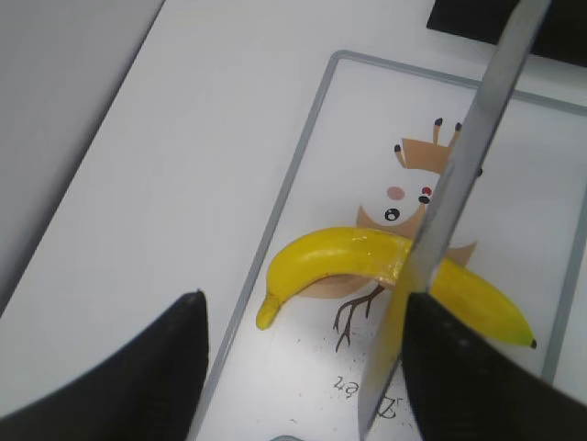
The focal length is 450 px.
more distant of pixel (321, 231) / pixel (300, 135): pixel (300, 135)
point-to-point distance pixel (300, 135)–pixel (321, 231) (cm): 9
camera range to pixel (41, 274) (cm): 39
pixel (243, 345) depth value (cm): 34
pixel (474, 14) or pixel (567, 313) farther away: pixel (474, 14)
